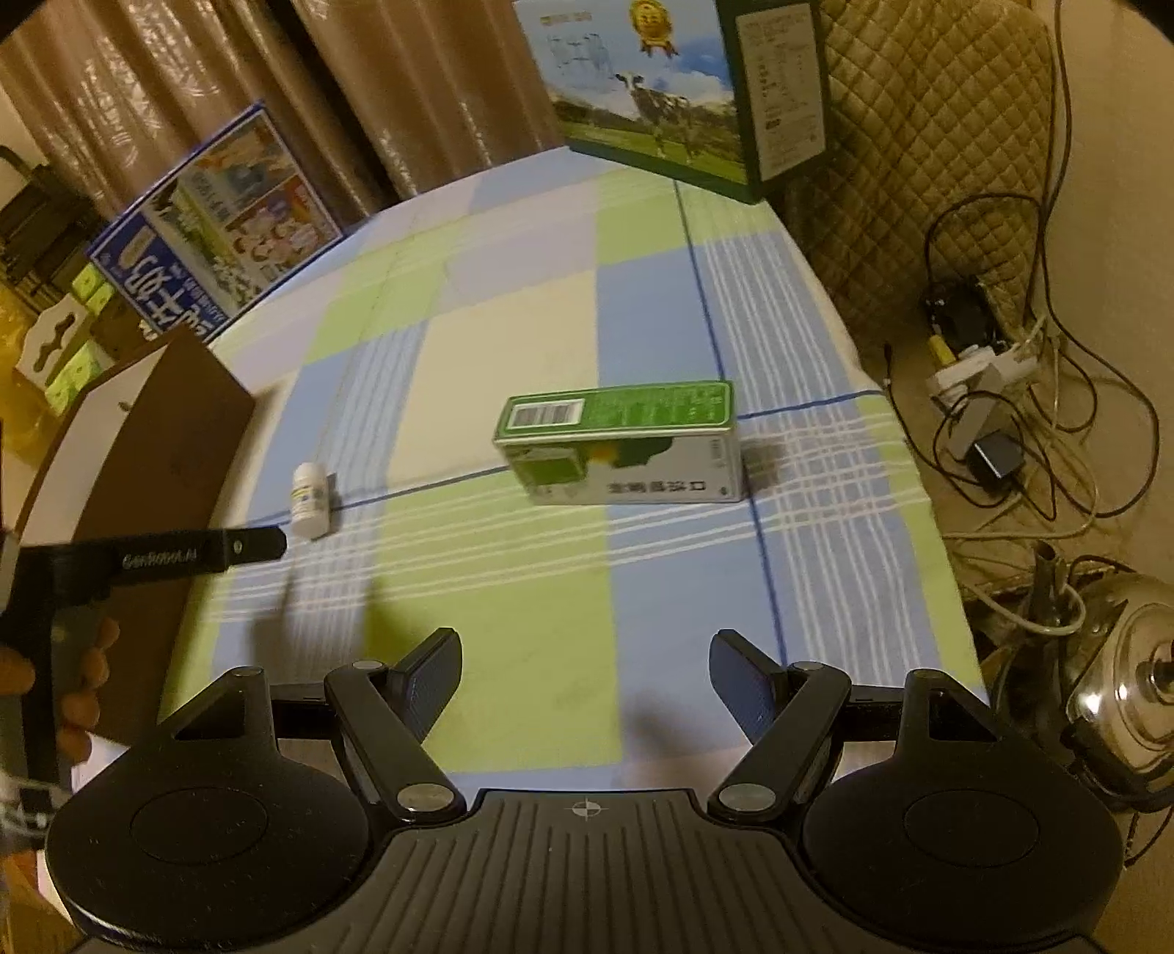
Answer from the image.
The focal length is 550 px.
Q1. Okay, and how long is the small green carton at 642,442?
[A] 6.8cm
[B] 11.3cm
A1. B

Q2. how far is it the small white bottle at 312,492 to the small green carton at 642,442
[A] 48.8cm
[B] 10.7cm
[C] 22.8cm
A2. C

Q3. Work out which of the small white bottle and the small green carton at 642,442 is closer to the camera.
[A] the small green carton
[B] the small white bottle
A3. A

